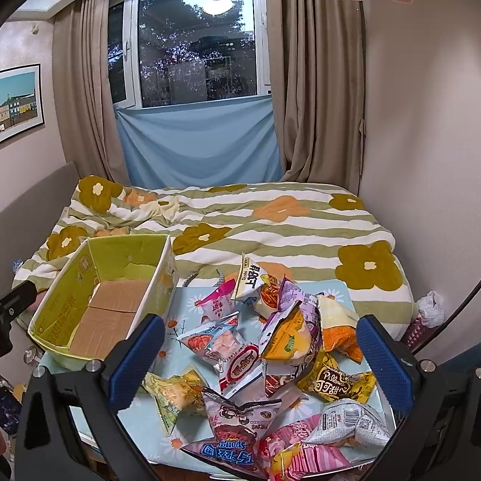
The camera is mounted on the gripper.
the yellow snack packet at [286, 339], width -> 6.5 centimeters.
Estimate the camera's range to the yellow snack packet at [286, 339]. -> 28.7 centimeters.
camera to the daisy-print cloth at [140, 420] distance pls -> 26.7 centimeters.
